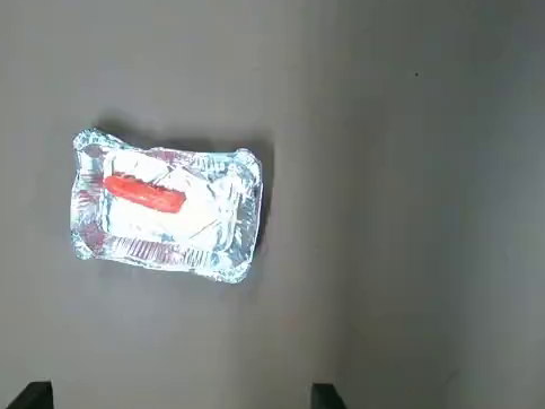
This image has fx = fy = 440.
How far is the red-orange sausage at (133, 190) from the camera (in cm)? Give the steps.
Real size: about 10.0 cm
Edges: (104, 182), (182, 205)
Apparent size = sqrt((182 - 104)^2 + (205 - 182)^2) = 81 px
Depth = focal length * real size / apparent size = 440 * 10.0 / 81 = 54.3 cm
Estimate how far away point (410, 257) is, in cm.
54.9
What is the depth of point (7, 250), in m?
0.592
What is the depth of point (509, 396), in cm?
58.4
